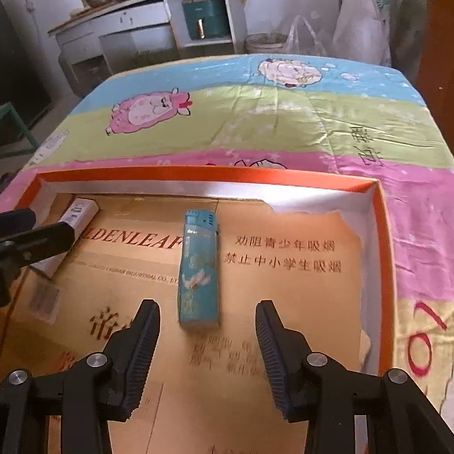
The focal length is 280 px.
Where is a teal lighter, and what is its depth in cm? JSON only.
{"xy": [198, 295], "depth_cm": 15.0}
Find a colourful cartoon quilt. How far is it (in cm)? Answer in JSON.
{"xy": [337, 116], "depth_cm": 24.8}
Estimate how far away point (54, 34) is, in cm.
124.4
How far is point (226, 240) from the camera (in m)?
0.18
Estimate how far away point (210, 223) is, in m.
0.18
